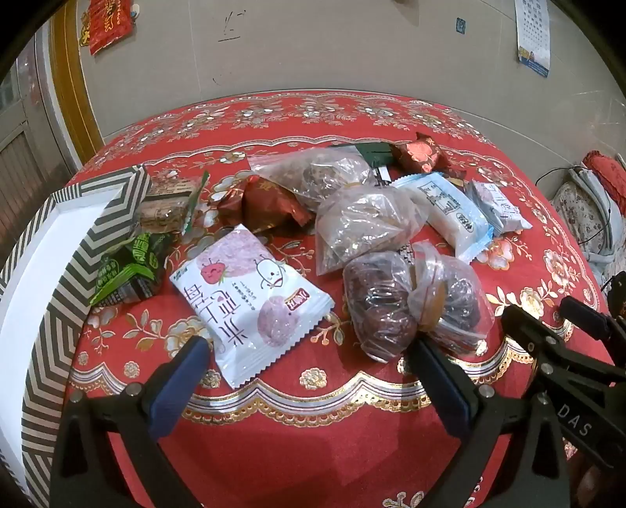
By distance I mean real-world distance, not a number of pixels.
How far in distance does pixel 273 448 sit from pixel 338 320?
0.234 ft

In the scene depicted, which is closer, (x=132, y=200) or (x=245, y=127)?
(x=132, y=200)

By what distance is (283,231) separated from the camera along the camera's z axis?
0.158m

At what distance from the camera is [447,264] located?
0.307 feet

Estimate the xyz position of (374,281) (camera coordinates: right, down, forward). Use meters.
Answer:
(0.028, 0.005, 0.100)

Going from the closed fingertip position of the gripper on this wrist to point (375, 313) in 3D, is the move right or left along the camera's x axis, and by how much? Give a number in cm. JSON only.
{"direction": "right", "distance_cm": 2.7}

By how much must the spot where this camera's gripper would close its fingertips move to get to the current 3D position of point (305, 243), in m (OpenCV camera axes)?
(-0.002, -0.051, 0.022)

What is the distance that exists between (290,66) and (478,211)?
0.526 meters

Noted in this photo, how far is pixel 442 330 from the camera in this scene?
0.091 m

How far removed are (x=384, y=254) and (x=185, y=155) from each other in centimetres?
26.3

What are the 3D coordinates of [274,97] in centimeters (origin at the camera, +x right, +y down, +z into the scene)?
(-7.1, -35.0, 39.4)

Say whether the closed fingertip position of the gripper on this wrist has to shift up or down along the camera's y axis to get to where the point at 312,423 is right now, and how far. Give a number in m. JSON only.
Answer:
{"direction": "down", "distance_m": 0.034}

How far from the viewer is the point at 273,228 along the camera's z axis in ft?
0.523

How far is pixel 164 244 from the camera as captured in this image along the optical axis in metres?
0.134

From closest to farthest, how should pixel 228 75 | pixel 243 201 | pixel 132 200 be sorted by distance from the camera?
pixel 243 201 < pixel 132 200 < pixel 228 75

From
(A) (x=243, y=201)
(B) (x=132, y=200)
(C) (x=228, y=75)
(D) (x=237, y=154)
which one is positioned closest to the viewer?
(A) (x=243, y=201)

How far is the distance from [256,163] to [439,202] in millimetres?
133

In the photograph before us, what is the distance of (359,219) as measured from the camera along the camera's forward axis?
119 millimetres

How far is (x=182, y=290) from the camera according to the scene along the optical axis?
112 mm

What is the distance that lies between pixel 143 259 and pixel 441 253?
186 mm

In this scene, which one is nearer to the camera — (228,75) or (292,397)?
(292,397)

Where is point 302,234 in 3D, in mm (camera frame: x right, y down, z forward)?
(-4, -23, 156)

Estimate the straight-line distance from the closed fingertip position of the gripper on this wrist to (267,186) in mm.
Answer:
90

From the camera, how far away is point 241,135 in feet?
0.868

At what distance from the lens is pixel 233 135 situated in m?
0.268

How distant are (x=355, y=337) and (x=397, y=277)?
3.8 cm
